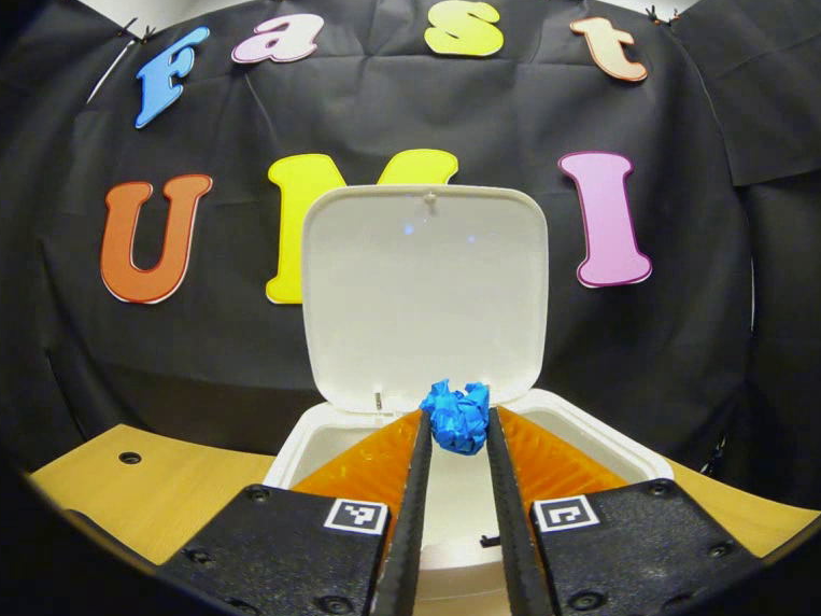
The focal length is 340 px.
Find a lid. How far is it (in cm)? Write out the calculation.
Location: (425, 253)
Endpoints: (303, 298), (546, 298)
Size in the image = 546 − 303 = 243 px
True size ≈ 18.6 cm
Distance from the camera = focal length × true size / size in the image = 340 × 18.6 / 243 = 26.0 cm
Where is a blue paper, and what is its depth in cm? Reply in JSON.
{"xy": [458, 409], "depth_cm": 14.4}
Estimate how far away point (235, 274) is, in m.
0.472
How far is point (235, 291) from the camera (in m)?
0.469
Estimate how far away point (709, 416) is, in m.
0.547
